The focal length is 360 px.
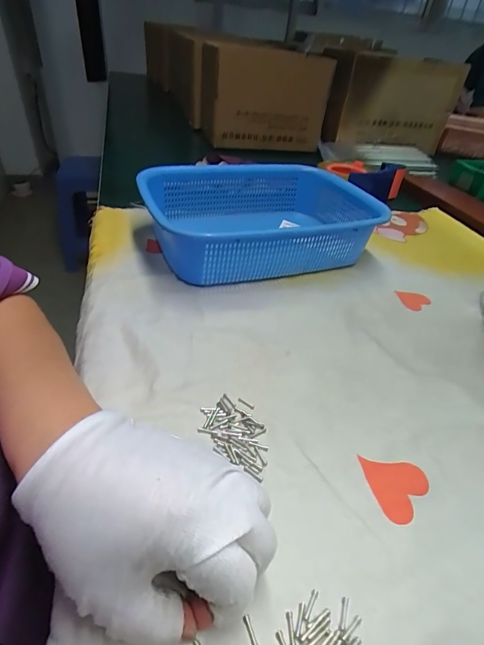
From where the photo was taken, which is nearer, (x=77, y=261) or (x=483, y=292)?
(x=483, y=292)

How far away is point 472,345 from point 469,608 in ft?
0.835

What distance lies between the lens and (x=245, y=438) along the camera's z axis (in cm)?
26.1

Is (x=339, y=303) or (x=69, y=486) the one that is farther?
(x=339, y=303)

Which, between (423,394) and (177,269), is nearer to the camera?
(423,394)

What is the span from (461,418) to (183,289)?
0.949 feet

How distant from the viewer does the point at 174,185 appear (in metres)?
0.500

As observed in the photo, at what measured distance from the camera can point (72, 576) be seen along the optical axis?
0.154m

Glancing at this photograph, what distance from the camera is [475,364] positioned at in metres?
0.351

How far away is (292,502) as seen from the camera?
231 mm

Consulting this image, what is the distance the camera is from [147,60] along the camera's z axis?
1.499 m

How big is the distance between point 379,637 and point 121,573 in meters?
0.134

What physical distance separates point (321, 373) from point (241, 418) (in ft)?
0.296

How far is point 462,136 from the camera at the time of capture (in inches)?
41.48

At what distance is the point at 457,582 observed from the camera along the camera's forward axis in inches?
8.01

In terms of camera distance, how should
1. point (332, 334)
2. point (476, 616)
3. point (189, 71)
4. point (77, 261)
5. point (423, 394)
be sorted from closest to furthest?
1. point (476, 616)
2. point (423, 394)
3. point (332, 334)
4. point (189, 71)
5. point (77, 261)

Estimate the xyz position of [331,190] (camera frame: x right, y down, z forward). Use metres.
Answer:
(0.133, -0.195, 0.535)

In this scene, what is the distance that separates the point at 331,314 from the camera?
0.383 m

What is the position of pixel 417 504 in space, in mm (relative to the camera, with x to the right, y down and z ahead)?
(115, 119, 237)

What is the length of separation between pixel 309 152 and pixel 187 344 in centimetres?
73.0

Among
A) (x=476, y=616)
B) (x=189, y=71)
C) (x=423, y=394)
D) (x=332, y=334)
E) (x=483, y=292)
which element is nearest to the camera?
(x=476, y=616)

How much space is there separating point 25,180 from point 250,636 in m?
2.713

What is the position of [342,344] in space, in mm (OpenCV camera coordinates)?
(98, 21, 352)
